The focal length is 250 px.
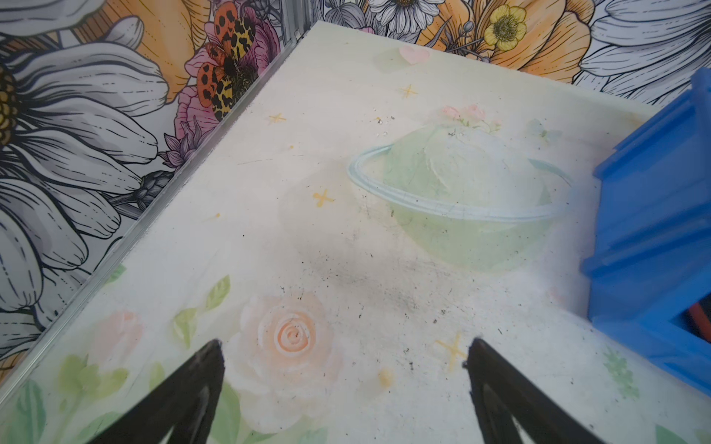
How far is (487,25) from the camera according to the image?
0.404 m

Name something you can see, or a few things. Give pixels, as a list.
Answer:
- bin (654,200)

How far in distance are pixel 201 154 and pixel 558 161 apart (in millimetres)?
492

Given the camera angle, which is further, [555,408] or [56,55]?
[56,55]

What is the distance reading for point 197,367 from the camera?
0.256ft

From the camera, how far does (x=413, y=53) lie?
1.424 feet

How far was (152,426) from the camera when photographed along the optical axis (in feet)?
0.200

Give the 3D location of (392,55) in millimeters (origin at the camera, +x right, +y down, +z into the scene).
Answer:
(76, -258, 430)

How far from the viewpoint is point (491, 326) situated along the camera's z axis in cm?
22.6

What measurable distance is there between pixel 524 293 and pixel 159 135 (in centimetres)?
43.8

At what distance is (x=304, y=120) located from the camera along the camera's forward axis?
0.345 meters

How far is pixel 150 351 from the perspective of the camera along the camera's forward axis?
0.205 meters

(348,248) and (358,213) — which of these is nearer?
(348,248)

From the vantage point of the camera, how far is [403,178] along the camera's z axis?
30.3 cm

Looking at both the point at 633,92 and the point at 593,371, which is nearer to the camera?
the point at 593,371

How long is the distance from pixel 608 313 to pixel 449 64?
15.20 inches

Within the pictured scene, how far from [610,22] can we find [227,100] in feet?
1.859

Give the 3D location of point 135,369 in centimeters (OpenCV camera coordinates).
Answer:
(-17.0, 11.5, 19.9)
